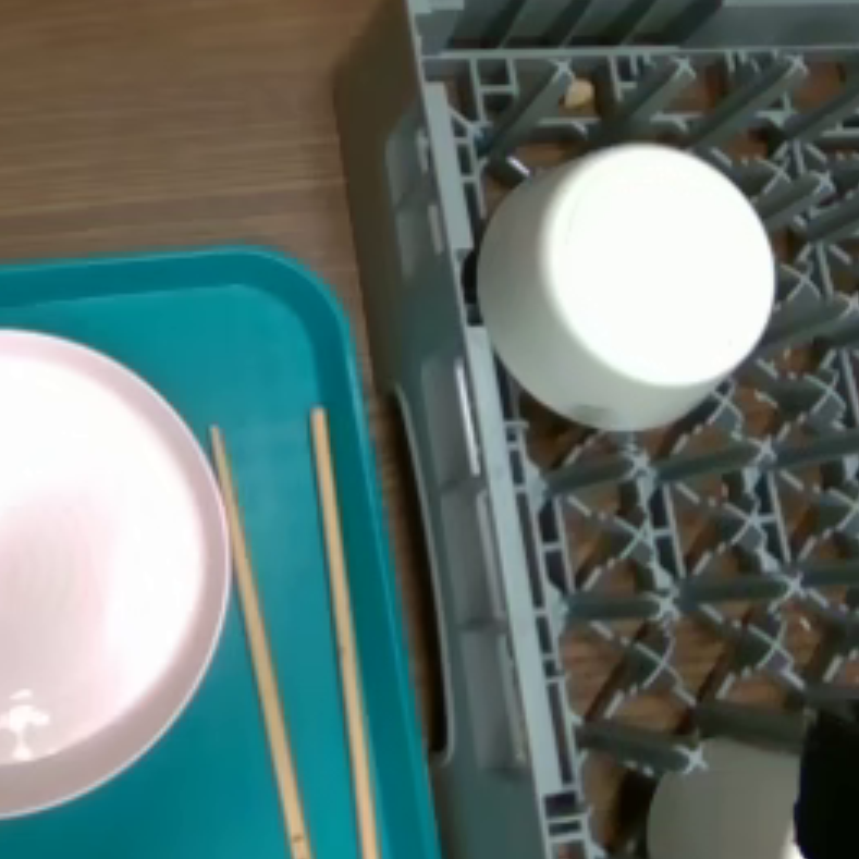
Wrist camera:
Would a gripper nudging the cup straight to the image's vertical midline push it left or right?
left
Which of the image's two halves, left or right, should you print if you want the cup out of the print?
left
